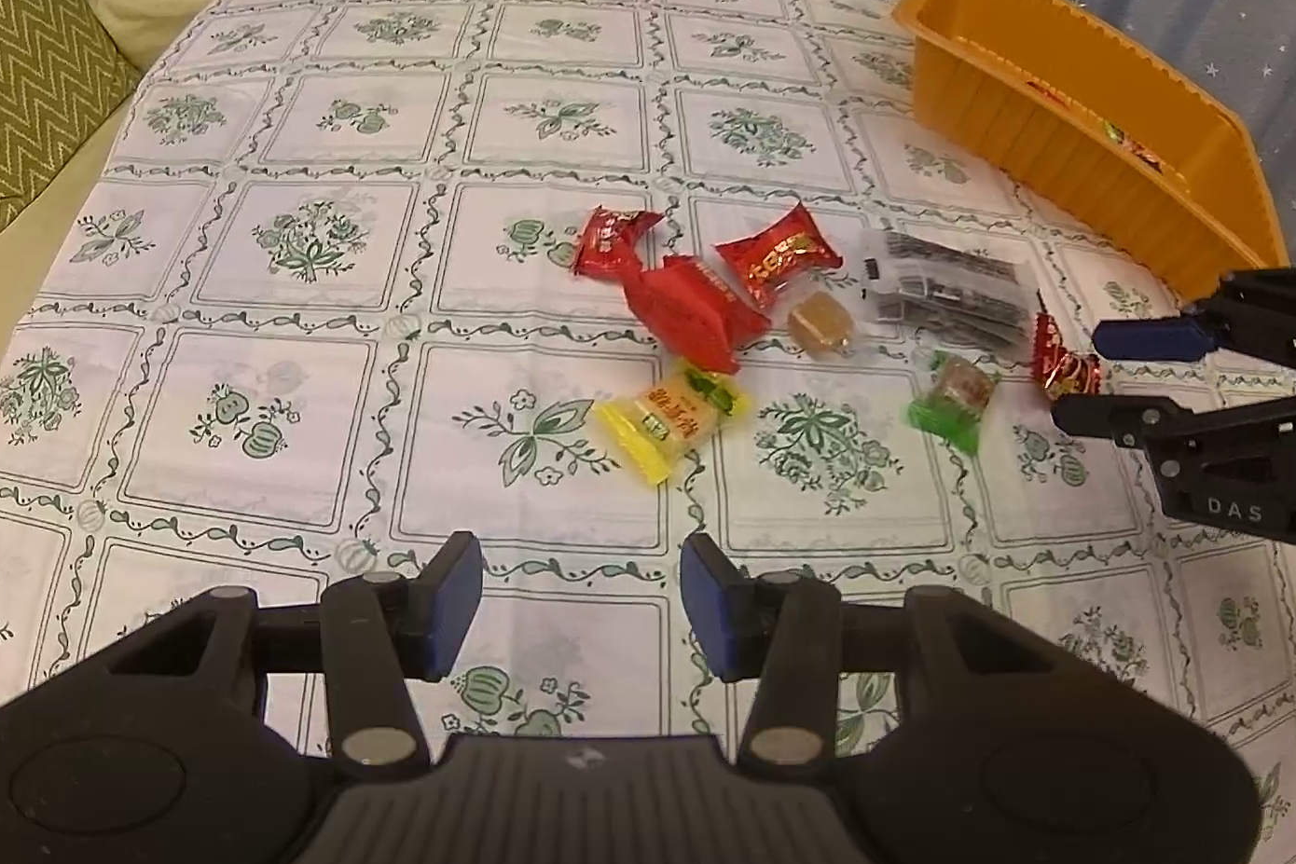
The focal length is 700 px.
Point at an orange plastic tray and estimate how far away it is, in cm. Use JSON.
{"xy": [999, 43], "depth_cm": 39.8}
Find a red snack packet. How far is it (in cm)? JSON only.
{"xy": [610, 236], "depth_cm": 25.4}
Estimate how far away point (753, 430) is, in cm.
23.1
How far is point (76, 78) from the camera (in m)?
0.777
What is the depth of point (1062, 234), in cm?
30.3
